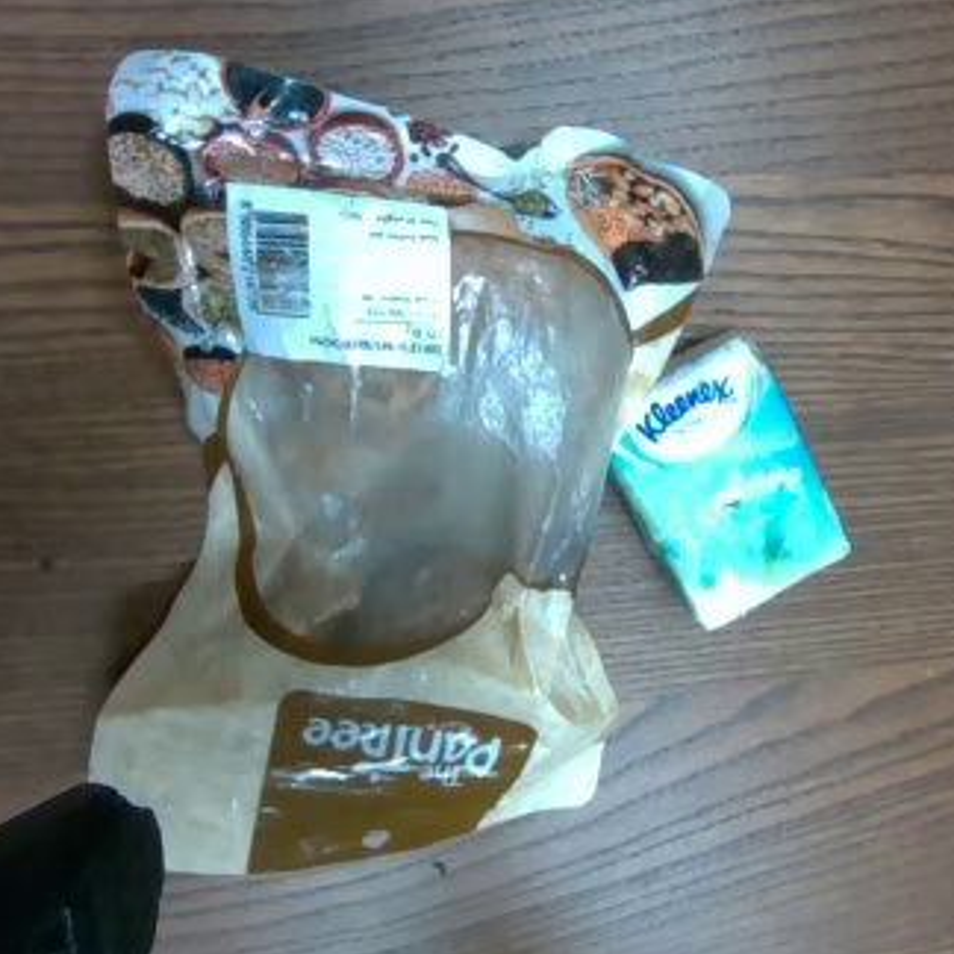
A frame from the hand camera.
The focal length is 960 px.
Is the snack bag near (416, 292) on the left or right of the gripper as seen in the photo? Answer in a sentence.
Relative to the gripper, the snack bag near (416, 292) is on the left.

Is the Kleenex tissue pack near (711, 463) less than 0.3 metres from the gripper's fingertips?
Yes.

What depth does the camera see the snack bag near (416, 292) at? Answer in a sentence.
Judging by eye, the snack bag near (416, 292) is 0.221 metres from the camera.

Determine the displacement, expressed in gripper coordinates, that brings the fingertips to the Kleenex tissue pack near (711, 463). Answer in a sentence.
The TCP reaches the Kleenex tissue pack near (711, 463) after a tool-frame translation of 0.031 metres to the right, 0.037 metres down and 0.180 metres forward.

